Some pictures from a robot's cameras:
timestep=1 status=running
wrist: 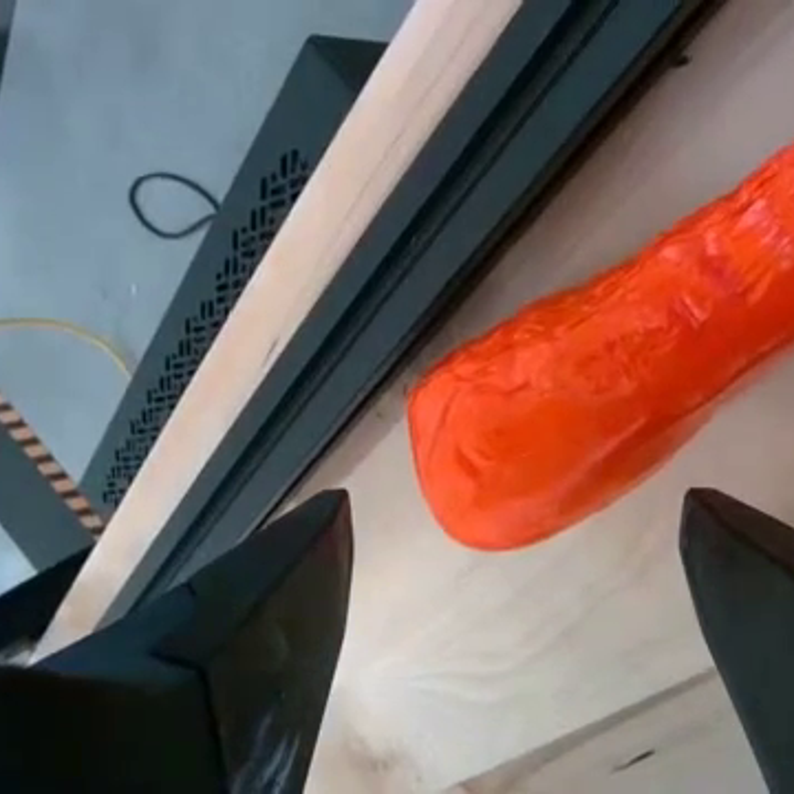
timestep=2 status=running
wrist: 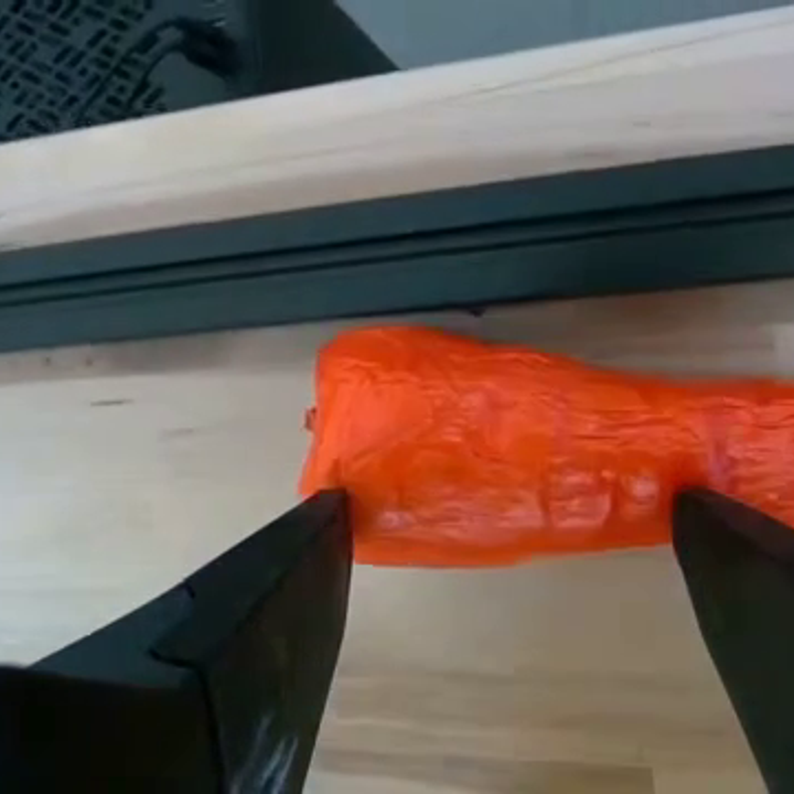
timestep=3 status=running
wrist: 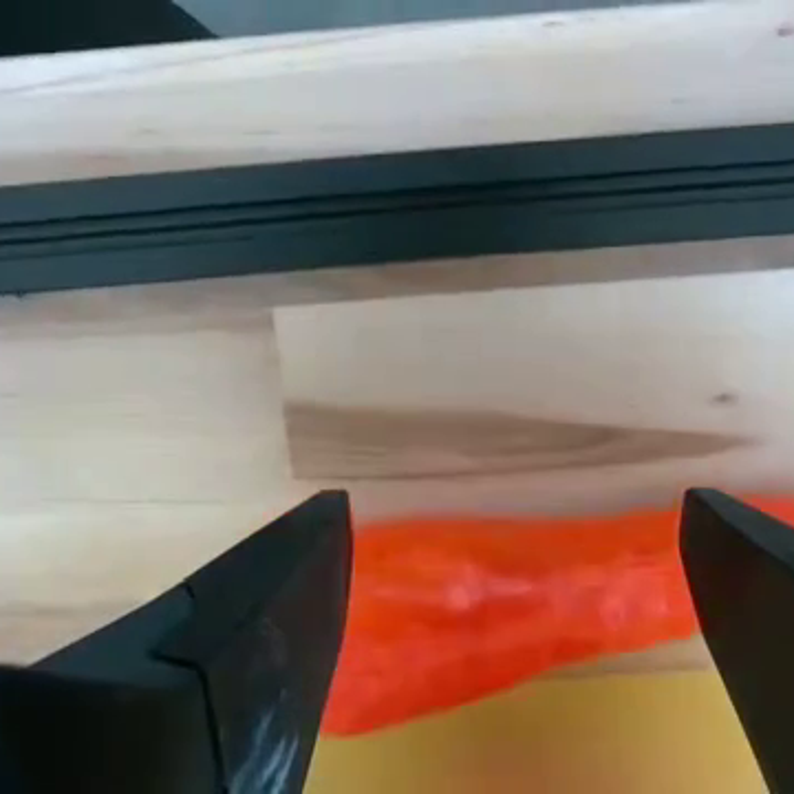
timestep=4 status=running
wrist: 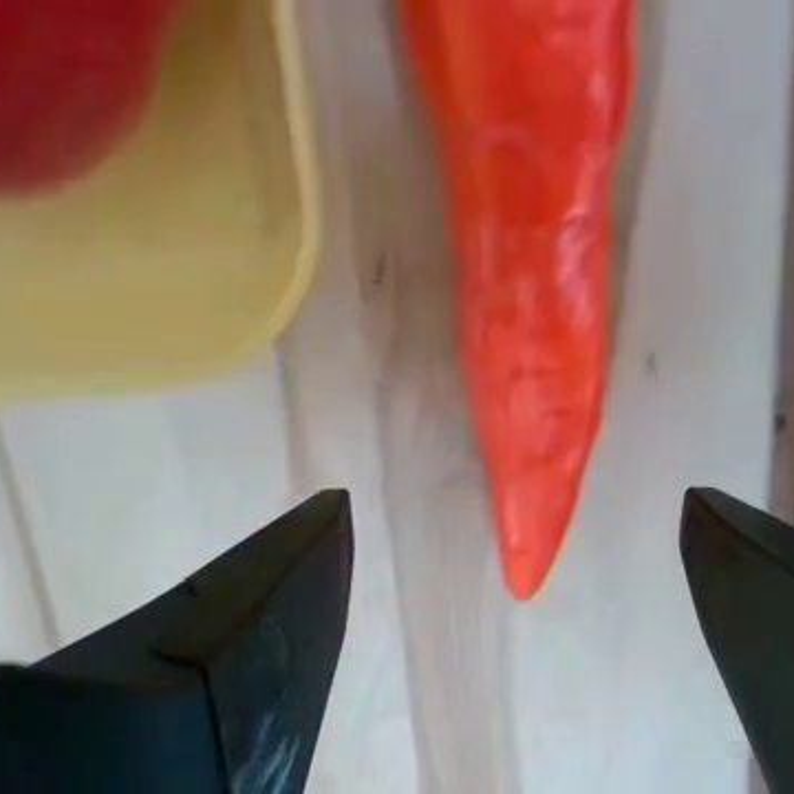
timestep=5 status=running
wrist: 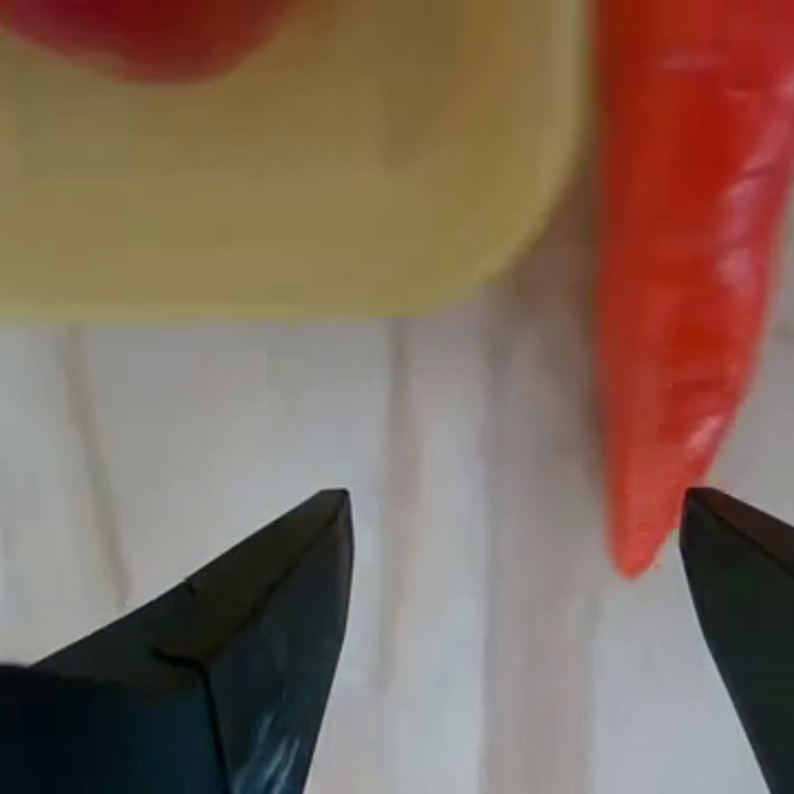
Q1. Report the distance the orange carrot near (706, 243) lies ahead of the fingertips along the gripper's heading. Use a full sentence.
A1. The forward distance from the fingertips along the gripper's axis to the orange carrot near (706, 243) is 1.9 centimetres.

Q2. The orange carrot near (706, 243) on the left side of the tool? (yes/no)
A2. no

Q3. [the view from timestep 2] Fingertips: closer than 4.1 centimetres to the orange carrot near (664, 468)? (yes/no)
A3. yes

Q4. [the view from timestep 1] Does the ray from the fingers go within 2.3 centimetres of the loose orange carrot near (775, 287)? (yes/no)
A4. no

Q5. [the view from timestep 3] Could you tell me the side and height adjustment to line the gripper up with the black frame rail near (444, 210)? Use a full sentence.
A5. The planar move that aligns the end effector with the black frame rail near (444, 210) is 1.1 centimetres left and 4.2 centimetres up.

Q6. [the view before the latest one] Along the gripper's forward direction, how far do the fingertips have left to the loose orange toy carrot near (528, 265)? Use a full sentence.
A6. Only counting the approach direction, the loose orange toy carrot near (528, 265) is forward of the fingertip plane by 3.1 centimetres.

